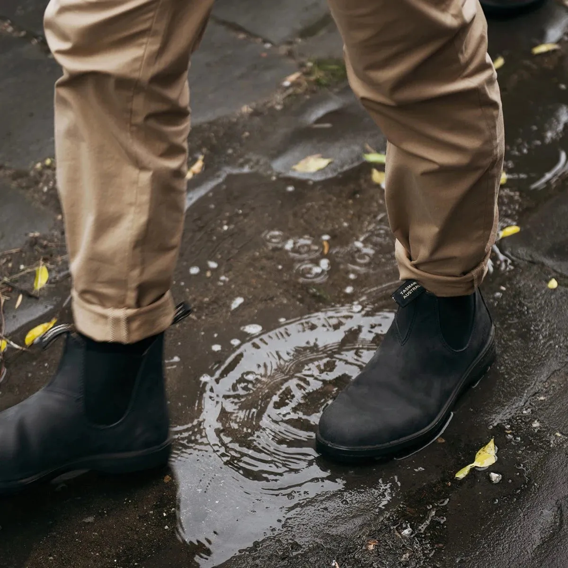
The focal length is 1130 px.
I need the length of the boot heel at (134, 460). 0.11 m
The black leather upper at (405, 377) — real length? 0.29 m
distance from the boot heel at (134, 460) to the black leather upper at (405, 377)? 0.40 m
How much distance separates the camera from the black leather upper at (405, 377)? 1.62 m
Say the depth of the boot pull tab at (408, 292). 1.59 m
